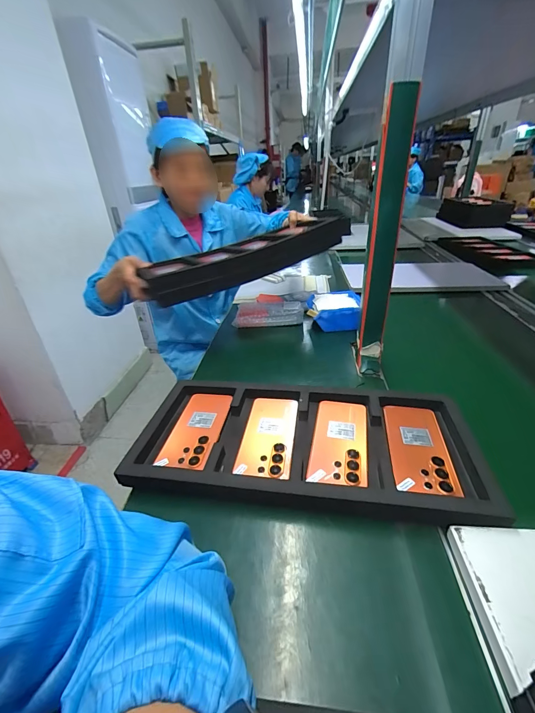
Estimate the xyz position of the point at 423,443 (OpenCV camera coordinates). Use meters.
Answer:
(0.224, 0.124, 0.456)

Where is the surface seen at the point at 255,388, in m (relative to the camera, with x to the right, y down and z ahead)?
(-0.021, 0.058, 0.566)

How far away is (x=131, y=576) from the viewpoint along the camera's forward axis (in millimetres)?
224

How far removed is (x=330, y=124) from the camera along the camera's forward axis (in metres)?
1.96

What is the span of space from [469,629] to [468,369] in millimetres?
1186

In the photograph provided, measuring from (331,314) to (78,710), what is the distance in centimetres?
73.2

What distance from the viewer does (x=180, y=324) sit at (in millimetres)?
1110

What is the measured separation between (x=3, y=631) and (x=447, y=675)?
0.33m

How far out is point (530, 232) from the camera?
1690 millimetres

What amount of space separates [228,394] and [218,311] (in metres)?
0.62

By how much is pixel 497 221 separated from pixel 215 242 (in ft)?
5.49

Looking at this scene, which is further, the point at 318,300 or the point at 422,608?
the point at 318,300

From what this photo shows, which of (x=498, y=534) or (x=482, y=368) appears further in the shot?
(x=482, y=368)

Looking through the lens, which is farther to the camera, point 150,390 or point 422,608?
point 150,390

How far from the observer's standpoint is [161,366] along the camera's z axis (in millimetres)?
2159

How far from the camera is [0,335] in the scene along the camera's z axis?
132.0 cm

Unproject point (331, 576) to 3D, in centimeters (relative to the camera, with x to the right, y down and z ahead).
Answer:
(6.8, 23.1, 33.3)

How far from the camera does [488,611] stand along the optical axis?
0.29 metres

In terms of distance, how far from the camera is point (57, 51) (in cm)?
116.5

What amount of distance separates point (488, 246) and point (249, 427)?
4.961 ft

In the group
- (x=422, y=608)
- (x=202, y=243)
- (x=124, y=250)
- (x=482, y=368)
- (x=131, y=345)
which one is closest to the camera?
(x=422, y=608)

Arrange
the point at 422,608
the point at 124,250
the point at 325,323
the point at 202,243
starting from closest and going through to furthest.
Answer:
the point at 422,608, the point at 325,323, the point at 124,250, the point at 202,243

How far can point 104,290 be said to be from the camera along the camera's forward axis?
90.8cm
